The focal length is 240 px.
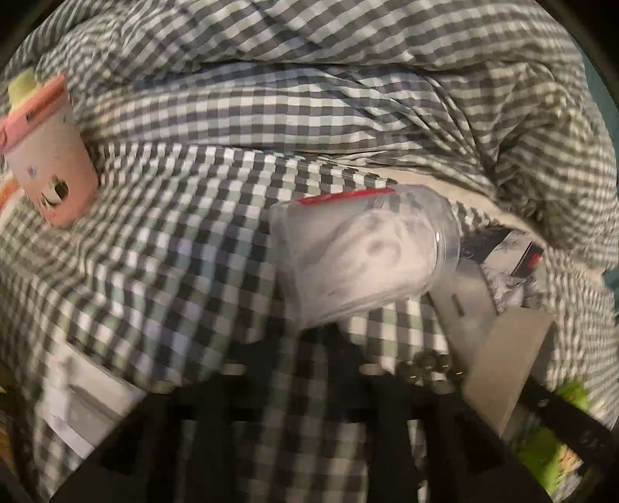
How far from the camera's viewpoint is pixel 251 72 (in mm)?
158

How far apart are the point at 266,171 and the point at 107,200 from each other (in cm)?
15.7

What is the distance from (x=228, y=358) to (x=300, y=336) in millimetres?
39

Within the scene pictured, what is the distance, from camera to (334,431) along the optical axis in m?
0.10

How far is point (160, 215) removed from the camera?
0.498ft

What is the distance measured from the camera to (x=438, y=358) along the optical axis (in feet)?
0.40

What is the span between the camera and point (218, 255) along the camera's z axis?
5.49 inches

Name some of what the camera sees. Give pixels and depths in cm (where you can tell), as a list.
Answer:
- bunched checked duvet (348, 77): 16.0 cm
- white pack (81, 399)
- pink lidded cup (50, 163)
- clear jar (364, 263)

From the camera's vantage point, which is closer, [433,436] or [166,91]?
[433,436]

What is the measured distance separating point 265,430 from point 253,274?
8.5cm

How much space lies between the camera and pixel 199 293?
0.410 feet

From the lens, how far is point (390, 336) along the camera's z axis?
126 mm

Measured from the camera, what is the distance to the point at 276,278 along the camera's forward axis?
0.447ft

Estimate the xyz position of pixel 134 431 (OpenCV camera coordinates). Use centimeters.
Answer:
(-5.2, 5.1, 4.6)

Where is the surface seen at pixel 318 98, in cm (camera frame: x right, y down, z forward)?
(1.6, -14.6, 17.2)

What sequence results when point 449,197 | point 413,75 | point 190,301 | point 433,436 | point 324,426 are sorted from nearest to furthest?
point 433,436 < point 324,426 < point 190,301 < point 413,75 < point 449,197

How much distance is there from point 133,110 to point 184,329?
215mm
